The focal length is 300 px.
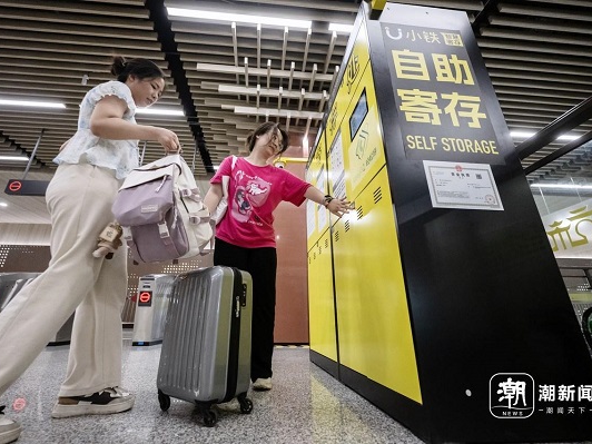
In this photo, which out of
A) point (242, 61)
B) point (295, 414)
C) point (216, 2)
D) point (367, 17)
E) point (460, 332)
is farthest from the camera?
point (242, 61)

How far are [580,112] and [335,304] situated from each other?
155cm

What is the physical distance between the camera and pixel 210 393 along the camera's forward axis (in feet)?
3.57

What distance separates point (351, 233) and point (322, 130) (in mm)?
1341

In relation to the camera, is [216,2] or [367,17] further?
[216,2]

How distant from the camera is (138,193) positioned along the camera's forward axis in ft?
3.51

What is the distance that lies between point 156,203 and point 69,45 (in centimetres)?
464

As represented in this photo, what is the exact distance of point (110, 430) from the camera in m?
1.01

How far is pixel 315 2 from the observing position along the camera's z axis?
3601mm

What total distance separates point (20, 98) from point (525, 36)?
779 centimetres

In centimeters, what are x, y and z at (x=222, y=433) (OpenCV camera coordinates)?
(-26, 73, 102)

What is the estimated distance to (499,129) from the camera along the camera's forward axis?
139 centimetres

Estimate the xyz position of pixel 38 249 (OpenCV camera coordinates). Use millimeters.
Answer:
(-8754, 948, 9867)

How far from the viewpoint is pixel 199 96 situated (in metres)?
4.99

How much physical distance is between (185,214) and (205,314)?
416 millimetres

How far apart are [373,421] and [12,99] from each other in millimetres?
6889

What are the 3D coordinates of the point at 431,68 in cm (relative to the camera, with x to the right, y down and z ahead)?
(65, -74, 146)

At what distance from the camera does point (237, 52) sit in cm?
425

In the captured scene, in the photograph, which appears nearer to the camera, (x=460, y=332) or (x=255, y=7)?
(x=460, y=332)

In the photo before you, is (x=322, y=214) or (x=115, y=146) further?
(x=322, y=214)

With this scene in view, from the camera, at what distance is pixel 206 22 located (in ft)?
12.5

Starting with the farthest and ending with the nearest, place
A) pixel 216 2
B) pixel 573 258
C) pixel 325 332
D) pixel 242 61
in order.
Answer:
pixel 573 258
pixel 242 61
pixel 216 2
pixel 325 332

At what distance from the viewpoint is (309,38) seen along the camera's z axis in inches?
157
